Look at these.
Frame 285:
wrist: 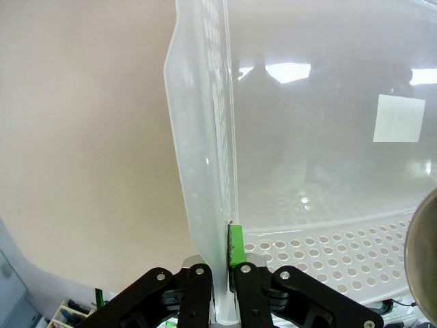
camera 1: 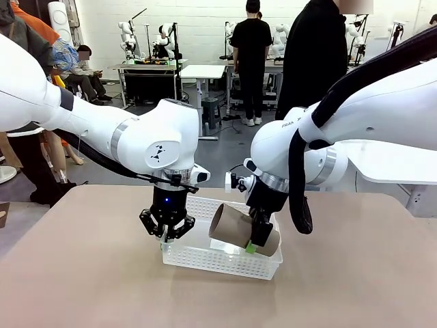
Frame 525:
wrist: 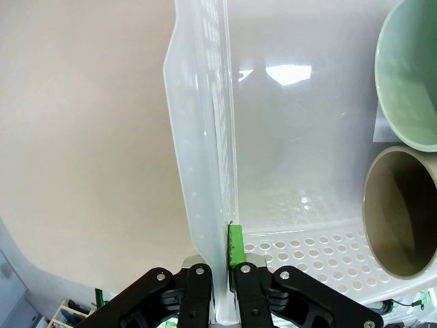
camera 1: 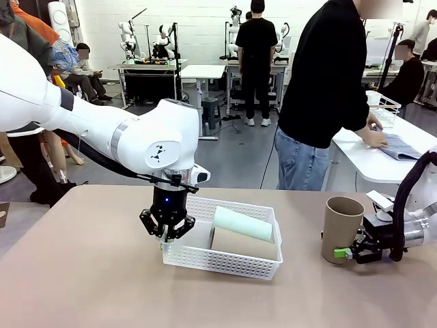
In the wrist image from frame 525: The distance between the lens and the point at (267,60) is 162 millimeters.
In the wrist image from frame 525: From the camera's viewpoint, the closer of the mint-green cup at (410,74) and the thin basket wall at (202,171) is the thin basket wall.
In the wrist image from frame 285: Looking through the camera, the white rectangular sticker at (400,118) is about 163 millimeters away.
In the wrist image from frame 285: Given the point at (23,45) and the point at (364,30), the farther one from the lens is the point at (23,45).
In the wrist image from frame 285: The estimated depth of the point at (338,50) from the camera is 149 millimeters.
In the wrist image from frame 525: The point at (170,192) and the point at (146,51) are 126 millimeters apart.
